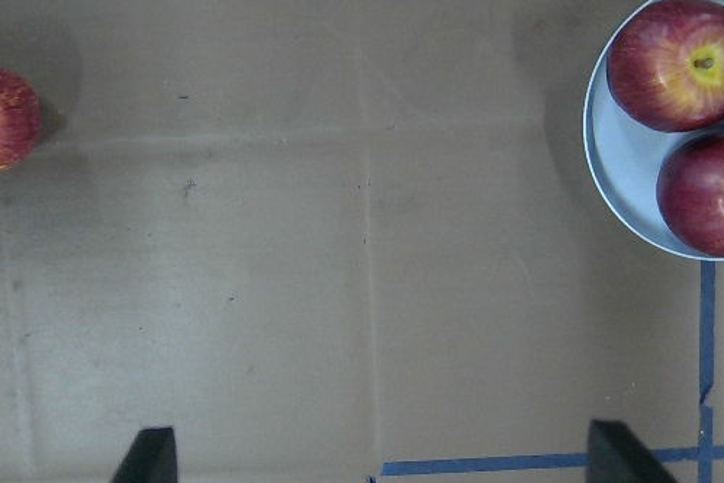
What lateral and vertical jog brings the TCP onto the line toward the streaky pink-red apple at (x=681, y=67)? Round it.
right 18cm and up 11cm
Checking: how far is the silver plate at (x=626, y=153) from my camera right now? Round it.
44cm
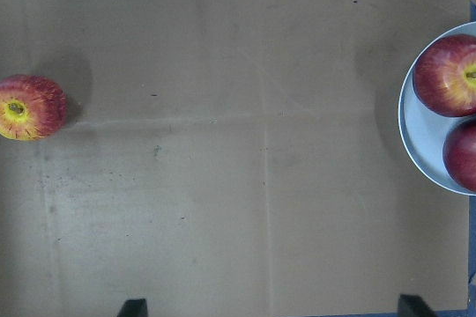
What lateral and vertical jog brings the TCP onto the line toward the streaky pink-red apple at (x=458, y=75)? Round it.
right 19cm and up 11cm
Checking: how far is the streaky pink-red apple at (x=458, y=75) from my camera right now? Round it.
37cm
